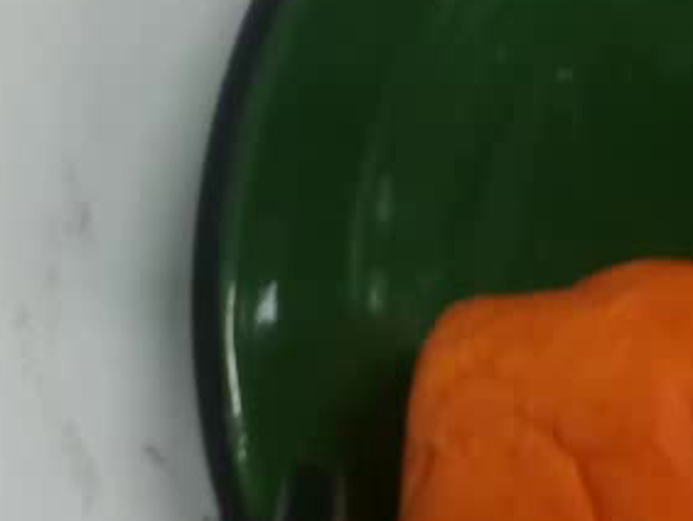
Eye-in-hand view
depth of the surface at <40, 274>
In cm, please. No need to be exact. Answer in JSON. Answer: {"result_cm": 26}
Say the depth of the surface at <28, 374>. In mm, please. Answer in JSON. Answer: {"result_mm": 263}
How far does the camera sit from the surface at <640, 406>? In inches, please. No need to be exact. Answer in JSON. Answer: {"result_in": 8}
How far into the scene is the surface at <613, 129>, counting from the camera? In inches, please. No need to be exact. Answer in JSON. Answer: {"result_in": 10}
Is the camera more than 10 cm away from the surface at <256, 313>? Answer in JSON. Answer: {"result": true}
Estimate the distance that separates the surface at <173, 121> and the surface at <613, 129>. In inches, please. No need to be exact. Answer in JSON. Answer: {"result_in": 3}
